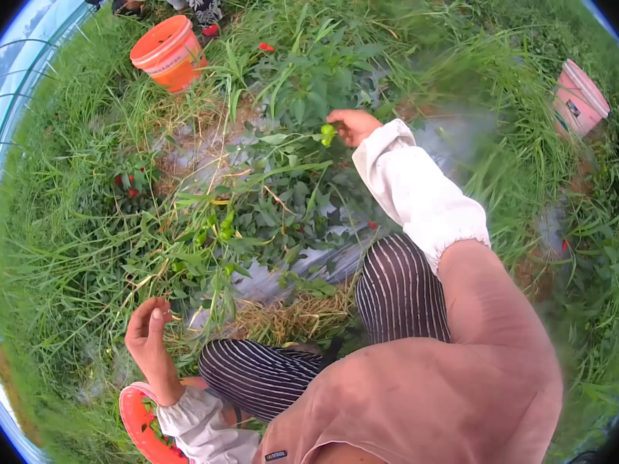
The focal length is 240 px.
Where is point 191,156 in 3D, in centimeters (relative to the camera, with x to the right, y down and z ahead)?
(-47.1, -30.1, 83.2)

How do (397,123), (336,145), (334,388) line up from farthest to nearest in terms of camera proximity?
(336,145) → (397,123) → (334,388)

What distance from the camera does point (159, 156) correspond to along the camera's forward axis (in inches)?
33.60

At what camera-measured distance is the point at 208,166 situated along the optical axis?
0.804 meters

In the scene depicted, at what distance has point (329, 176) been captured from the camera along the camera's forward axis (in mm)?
605

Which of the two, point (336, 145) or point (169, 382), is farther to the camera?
point (336, 145)

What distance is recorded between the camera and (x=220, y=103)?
811 millimetres

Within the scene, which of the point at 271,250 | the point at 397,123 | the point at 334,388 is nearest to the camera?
the point at 334,388

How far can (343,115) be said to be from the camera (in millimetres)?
423

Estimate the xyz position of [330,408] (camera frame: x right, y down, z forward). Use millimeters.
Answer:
(25, 210, 224)

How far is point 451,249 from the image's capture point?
264 mm

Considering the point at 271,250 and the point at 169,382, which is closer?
the point at 169,382

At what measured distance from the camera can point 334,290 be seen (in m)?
0.653

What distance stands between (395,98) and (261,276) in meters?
0.765

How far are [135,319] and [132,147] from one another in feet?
3.419

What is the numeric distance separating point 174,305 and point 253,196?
0.471 metres

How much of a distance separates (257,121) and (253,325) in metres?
0.710

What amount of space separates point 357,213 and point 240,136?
0.534 meters

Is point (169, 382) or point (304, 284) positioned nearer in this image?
point (169, 382)

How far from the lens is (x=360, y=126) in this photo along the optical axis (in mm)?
407

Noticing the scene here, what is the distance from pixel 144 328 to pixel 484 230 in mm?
513

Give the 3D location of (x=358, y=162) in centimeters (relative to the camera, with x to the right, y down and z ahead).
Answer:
(9.1, -12.7, 42.0)

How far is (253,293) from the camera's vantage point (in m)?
0.681
